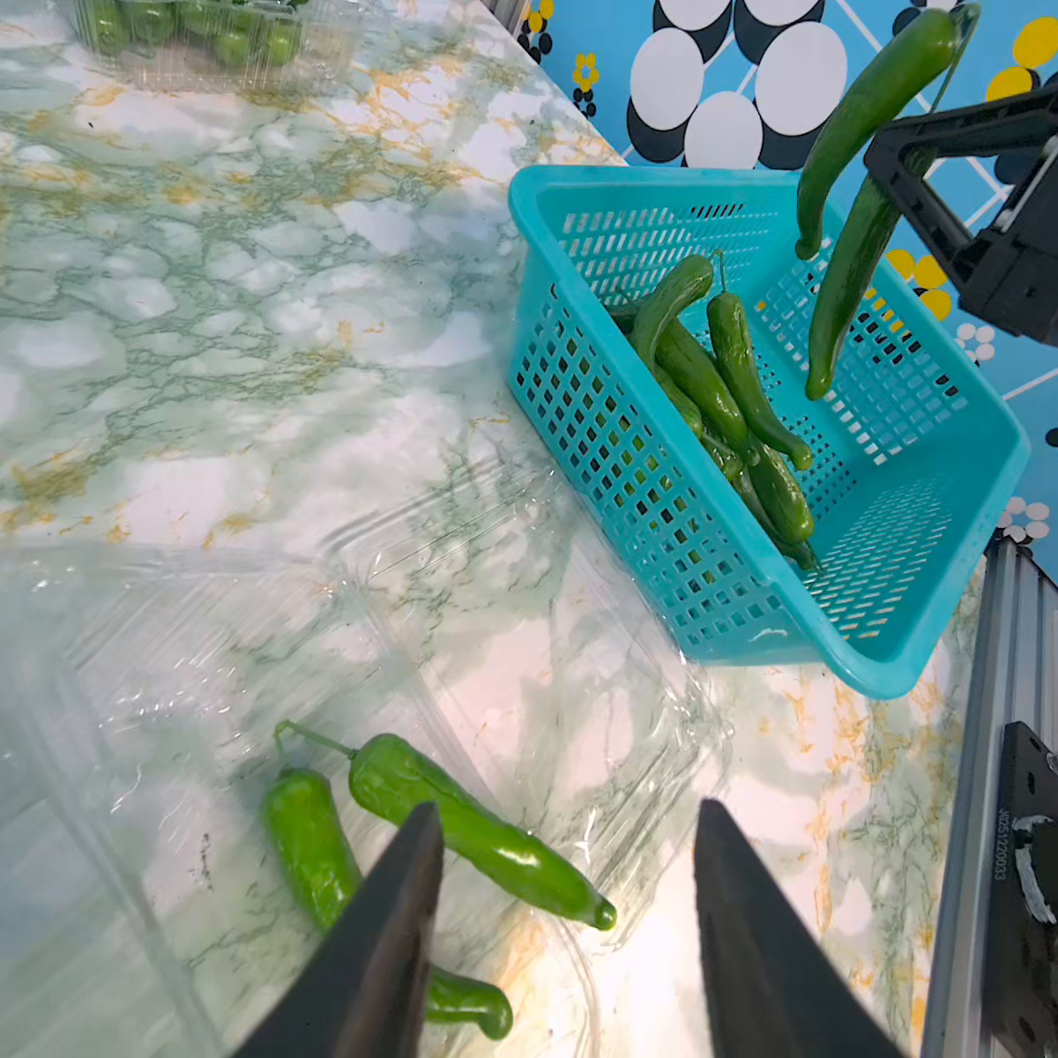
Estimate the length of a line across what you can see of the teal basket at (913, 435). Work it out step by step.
True size ≈ 25.8 cm
Edge pixels: (561, 167), (935, 643)
Size in pixels = sqrt((935 - 561)^2 + (643 - 167)^2) = 605 px
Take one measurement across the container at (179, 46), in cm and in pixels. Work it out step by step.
True size ≈ 15.9 cm
Edge pixels: (89, 47), (353, 47)
Size in pixels = 353 - 89 = 264 px
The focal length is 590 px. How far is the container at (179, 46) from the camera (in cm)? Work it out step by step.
Depth = focal length * true size / size in pixels = 590 * 15.9 / 264 = 35.5 cm
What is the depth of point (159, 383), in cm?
25.0
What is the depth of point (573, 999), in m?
0.216
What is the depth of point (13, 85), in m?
0.283
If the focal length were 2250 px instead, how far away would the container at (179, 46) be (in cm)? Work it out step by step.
Depth = focal length * true size / size in pixels = 2250 * 15.9 / 264 = 135.5 cm
